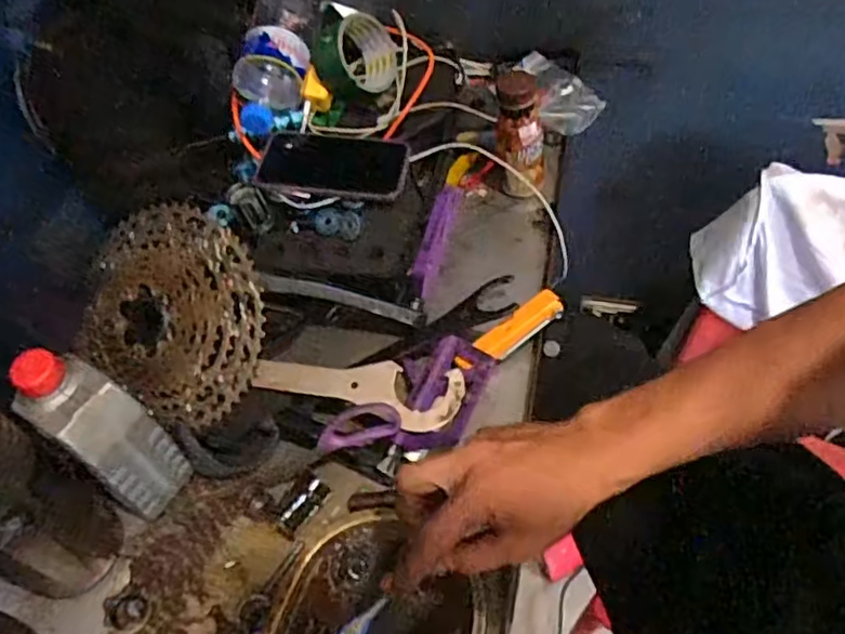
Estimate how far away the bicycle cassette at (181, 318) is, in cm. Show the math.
Edges: (170, 203), (170, 425)
True span ≈ 19.6 cm
Span in the image = 425 - 203 = 222 px
Focal length ≈ 680 px
Depth = focal length * true span / span in the image = 680 * 19.6 / 222 = 60.0 cm
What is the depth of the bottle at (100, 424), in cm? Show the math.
Edges: (18, 355), (178, 495)
True span ≈ 16.4 cm
Span in the image = sqrt((178 - 18)^2 + (495 - 355)^2) = 213 px
Depth = focal length * true span / span in the image = 680 * 16.4 / 213 = 52.4 cm
